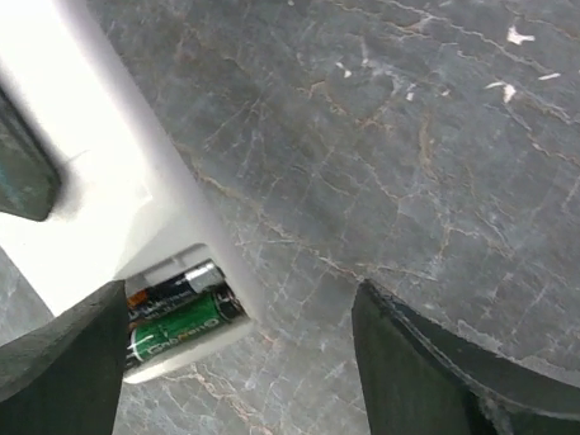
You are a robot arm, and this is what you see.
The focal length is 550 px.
the point at column 309, row 149 → the point at column 93, row 174 length (inches):
5.9
the point at column 184, row 378 → the point at column 526, row 122 length (inches):
8.0
the point at column 187, row 301 → the point at column 513, row 416 length (inches):
4.1
the point at column 309, row 149 camera distance (inches):
10.6
depth of the point at column 479, row 160 (inches):
10.0
camera depth of the point at column 184, row 378 (inches):
10.9
